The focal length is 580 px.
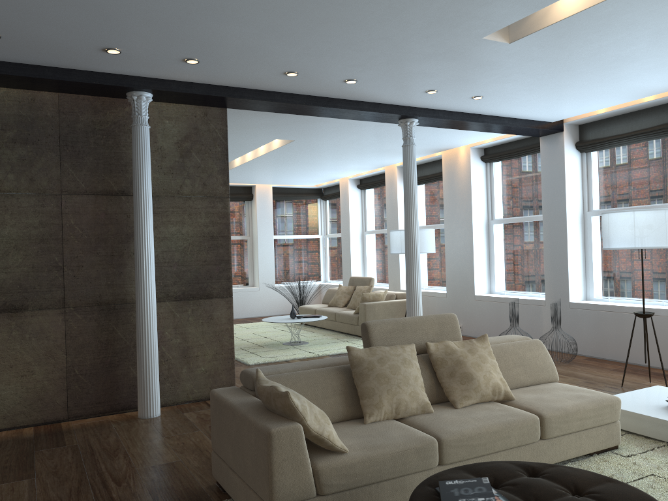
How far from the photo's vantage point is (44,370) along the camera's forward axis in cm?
502

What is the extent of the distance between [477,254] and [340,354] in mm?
2818

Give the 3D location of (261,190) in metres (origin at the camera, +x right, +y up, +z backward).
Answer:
(-1.66, 1.38, -13.21)

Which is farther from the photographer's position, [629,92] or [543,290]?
[543,290]

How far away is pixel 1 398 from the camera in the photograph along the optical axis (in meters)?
4.86

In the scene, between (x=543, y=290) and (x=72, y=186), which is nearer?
(x=72, y=186)

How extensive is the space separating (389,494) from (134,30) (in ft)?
11.2

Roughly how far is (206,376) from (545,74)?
4313mm

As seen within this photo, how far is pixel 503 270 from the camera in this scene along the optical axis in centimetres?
899

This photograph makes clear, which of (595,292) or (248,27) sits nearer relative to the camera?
(248,27)

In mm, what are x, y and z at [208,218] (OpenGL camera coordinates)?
(-1242, 313, -5721)

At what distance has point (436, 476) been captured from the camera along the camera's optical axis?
2.70 meters

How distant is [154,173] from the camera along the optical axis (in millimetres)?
5485

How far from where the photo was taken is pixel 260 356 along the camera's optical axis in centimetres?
795

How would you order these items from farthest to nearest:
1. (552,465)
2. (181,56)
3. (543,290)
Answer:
(543,290) → (181,56) → (552,465)

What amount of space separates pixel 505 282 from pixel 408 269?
3029 mm

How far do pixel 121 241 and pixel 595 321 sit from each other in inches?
220

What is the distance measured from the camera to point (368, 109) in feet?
20.1

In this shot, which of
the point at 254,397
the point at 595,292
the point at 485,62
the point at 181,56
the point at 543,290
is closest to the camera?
the point at 254,397

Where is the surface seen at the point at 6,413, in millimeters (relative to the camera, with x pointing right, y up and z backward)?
(-2759, -1373, -4878)

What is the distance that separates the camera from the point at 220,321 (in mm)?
5763

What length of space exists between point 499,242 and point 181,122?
17.8ft

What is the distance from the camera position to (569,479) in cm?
260
